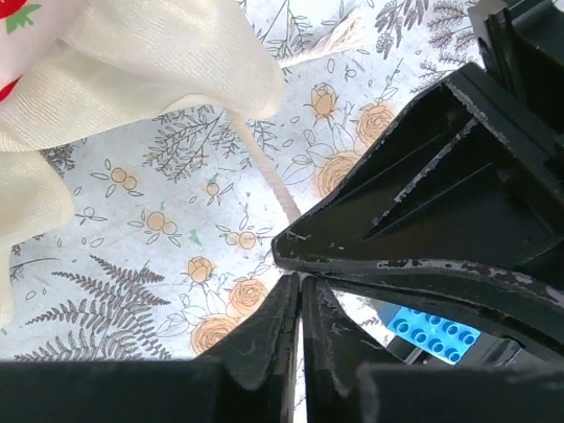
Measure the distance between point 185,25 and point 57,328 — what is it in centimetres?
24.5

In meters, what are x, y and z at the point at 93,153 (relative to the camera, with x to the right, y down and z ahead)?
(-0.115, -0.036, 0.285)

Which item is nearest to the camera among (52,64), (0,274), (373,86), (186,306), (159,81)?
(52,64)

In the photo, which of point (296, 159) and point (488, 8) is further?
point (296, 159)

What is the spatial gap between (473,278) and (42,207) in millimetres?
176

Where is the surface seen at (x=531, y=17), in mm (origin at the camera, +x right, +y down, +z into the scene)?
(60, -47, 106)

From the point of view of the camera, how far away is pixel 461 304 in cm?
11.3

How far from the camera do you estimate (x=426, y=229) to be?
0.398ft

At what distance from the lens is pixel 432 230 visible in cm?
12.0

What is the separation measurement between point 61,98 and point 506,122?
14.5 cm

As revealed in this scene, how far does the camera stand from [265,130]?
0.948 ft

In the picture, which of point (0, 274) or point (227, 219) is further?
point (227, 219)

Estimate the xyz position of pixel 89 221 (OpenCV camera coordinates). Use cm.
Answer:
(-12.4, 0.7, 29.7)

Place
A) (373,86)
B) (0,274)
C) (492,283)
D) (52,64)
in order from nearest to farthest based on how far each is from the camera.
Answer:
(492,283)
(52,64)
(0,274)
(373,86)

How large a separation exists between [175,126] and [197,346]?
0.517 feet

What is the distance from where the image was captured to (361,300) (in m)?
0.330

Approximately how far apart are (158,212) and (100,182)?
0.039 meters

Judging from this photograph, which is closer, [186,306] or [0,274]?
[0,274]

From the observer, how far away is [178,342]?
1.076 ft

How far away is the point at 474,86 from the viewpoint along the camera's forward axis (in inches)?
4.73

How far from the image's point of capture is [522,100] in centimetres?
11.9

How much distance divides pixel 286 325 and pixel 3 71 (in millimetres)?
104

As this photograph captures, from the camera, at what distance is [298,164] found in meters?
0.297
